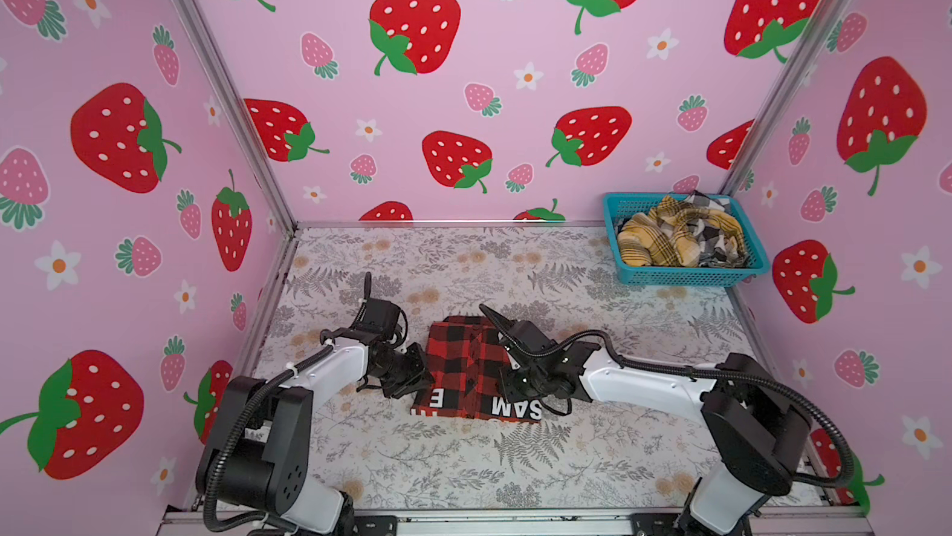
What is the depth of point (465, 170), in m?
1.143
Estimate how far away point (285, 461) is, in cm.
44.5
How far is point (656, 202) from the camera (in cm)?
116.9
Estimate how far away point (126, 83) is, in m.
0.682
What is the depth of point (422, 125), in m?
1.045
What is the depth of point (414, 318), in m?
1.041
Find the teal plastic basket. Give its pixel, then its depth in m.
(658, 240), 1.058 m
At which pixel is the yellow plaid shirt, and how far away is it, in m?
(663, 236), 1.059 m
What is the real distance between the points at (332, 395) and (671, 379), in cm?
42.6
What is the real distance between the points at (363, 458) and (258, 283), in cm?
56.5
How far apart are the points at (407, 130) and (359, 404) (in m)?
0.631
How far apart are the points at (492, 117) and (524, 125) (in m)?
0.080
